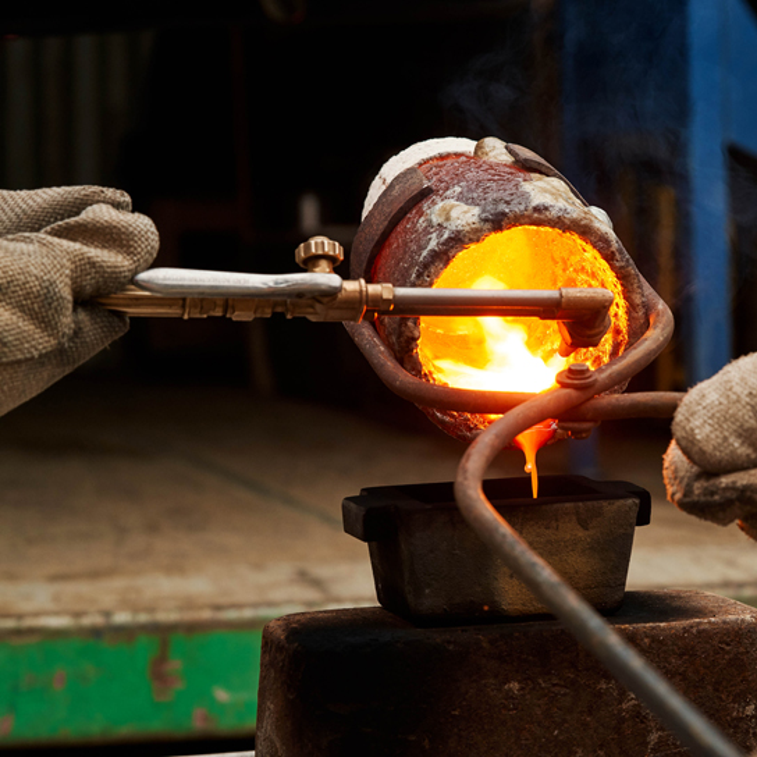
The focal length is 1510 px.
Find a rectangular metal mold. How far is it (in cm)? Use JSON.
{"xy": [471, 571], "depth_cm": 73.3}
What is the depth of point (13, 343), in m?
0.663
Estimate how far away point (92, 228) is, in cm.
69.0
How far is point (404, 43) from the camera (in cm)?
276.4
